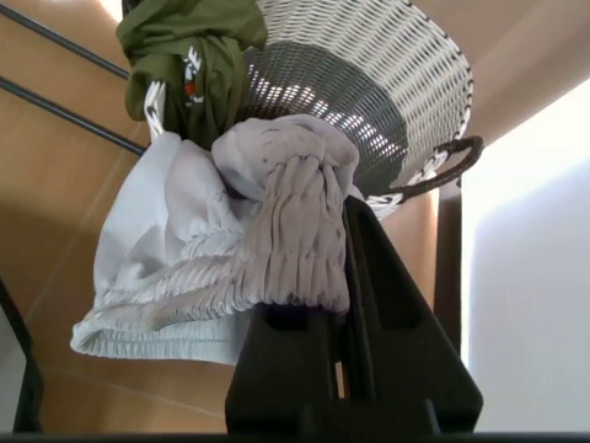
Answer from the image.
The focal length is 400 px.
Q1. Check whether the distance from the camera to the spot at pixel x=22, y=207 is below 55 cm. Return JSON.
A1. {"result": false}

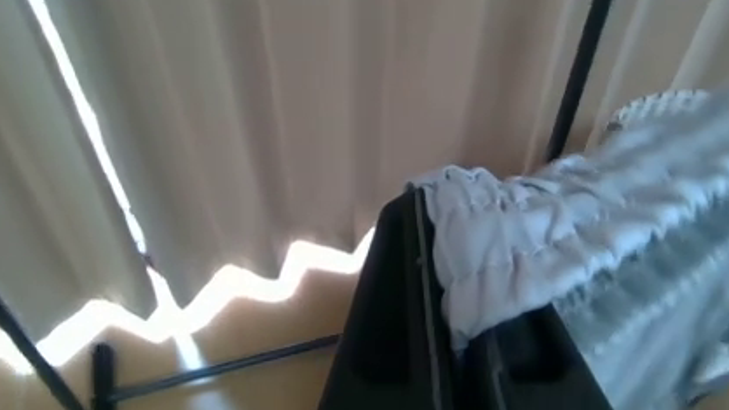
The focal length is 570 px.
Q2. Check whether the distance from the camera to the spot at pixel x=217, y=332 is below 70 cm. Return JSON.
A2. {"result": false}

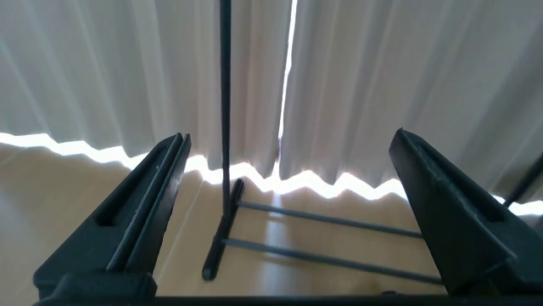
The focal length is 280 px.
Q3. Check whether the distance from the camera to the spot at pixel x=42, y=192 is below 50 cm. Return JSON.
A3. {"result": false}

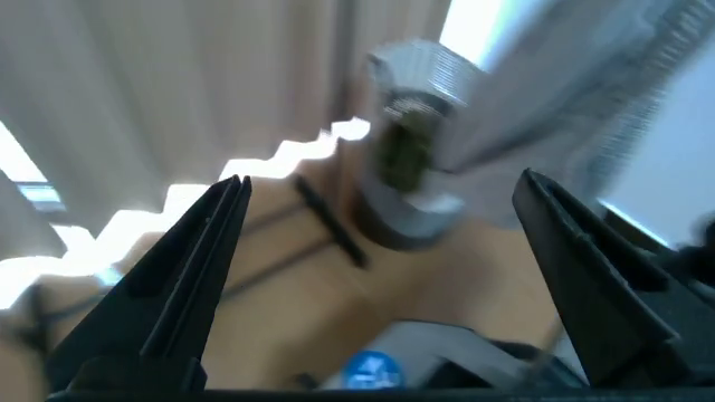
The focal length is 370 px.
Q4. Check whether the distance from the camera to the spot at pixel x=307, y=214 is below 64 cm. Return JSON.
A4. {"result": false}

